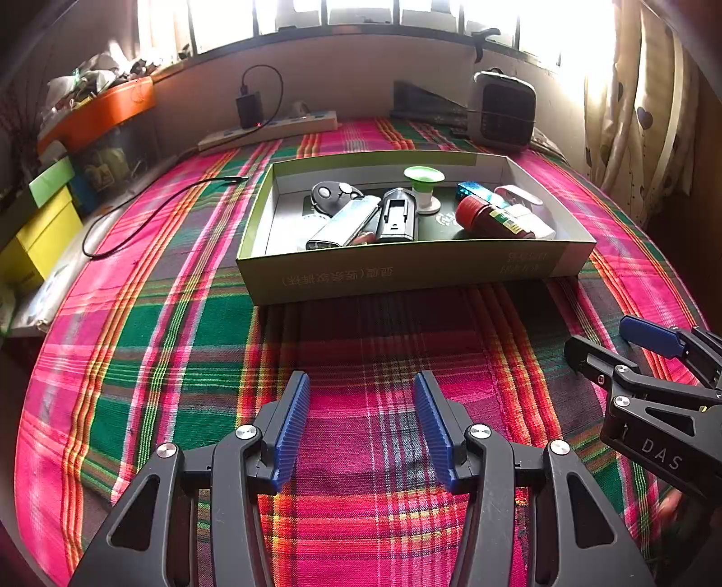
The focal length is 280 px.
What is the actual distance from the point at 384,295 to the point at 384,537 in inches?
4.99

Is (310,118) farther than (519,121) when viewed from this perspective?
Yes

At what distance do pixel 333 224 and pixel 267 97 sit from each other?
0.485m

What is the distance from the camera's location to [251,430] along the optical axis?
0.074 metres

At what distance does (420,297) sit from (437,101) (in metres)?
0.486

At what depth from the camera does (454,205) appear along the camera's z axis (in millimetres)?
226

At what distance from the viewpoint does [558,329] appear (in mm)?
142

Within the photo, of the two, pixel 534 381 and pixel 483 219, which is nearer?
pixel 534 381

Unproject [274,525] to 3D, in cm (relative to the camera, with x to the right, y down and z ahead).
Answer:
(-3.5, 9.0, 8.5)

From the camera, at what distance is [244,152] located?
36.8 cm

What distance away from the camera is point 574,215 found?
0.775 feet

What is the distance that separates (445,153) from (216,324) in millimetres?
247

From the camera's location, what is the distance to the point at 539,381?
12.2 centimetres

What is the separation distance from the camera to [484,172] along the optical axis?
0.816 ft

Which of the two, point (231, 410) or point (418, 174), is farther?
point (418, 174)

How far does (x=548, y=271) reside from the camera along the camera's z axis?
0.536ft

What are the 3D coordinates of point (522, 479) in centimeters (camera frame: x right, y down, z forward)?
(4.7, 5.0, 5.9)

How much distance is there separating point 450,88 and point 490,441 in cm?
62.9

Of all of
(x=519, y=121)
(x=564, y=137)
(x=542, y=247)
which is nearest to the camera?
(x=542, y=247)

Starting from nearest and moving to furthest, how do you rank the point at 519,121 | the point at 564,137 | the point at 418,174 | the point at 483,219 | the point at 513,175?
1. the point at 483,219
2. the point at 418,174
3. the point at 513,175
4. the point at 519,121
5. the point at 564,137

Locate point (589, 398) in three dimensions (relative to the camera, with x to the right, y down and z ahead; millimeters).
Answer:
(130, 52, 112)

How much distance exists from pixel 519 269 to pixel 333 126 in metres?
0.403

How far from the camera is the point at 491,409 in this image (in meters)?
0.116
